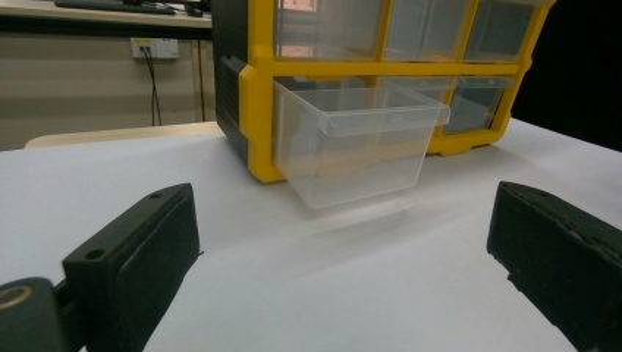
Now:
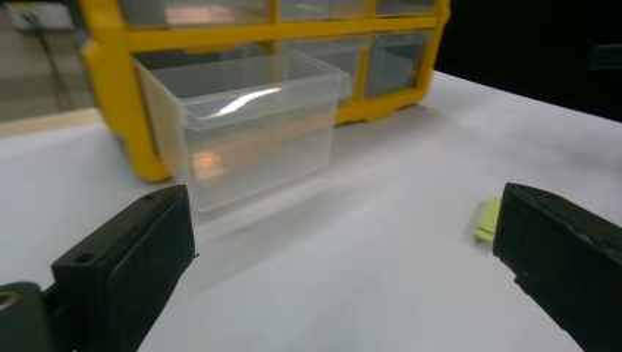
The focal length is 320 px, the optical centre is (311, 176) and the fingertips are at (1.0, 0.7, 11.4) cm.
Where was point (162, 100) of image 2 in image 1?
[291, 115]
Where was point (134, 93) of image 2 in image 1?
[268, 108]
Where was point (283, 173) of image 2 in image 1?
[379, 187]
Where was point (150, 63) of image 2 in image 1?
[288, 86]
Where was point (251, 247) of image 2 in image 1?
[349, 244]
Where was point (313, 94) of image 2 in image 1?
[418, 120]
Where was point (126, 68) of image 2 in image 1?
[269, 88]
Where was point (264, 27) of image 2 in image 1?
[371, 64]
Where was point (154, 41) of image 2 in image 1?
[291, 69]
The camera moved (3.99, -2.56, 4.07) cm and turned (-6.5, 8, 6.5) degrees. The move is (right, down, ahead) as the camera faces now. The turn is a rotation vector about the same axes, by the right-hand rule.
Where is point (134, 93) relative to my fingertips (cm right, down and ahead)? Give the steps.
Same point in image 1: (268, 108)
Lens distortion: small
Without the rotation = (268, 108) rotated by (6.5, -8, -6.5) degrees = (209, 75)
Disparity in x = 209 - 134 = 75 px
Pixels from centre = 209 - 311 = -102 px
Depth = (focal length * move right - pixels from centre * move ahead) / disparity = (320 * 3.99 - (-102) * 4.07) / 75 = (1276.8 - (-415.14)) / 75 = 1691.94 / 75 = 22.6 cm
Right of the camera: about -12.6 cm
Down from the camera: about -6.0 cm
Offset = (right, down, depth) - fingertips = (-12.6, -6.0, 22.6) - (1.0, 0.7, 11.4) = (-13.6, -6.7, 11.2) cm
Between the fingers? no
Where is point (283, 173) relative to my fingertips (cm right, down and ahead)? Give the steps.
Same point in image 1: (379, 187)
Lens distortion: small
Without the rotation = (379, 187) rotated by (6.5, -8, -6.5) degrees = (332, 146)
Disparity in x = 332 - 283 = 49 px
Pixels from centre = 332 - 311 = 21 px
Depth = (focal length * move right - pixels from centre * move ahead) / disparity = (320 * 3.99 - 21 * 4.07) / 49 = (1276.8 - 85.47) / 49 = 1191.33 / 49 = 24.3 cm
Right of the camera = (x - centre x) * depth / focal length = (283 - 311) * 24.3 / 320 = -2.1 cm
Down from the camera = (y - centre y) * depth / focal length = (173 - 176) * 24.3 / 320 = -0.2 cm
Offset = (right, down, depth) - fingertips = (-2.1, -0.2, 24.3) - (1.0, 0.7, 11.4) = (-3.1, -0.9, 12.9) cm
Between the fingers? no
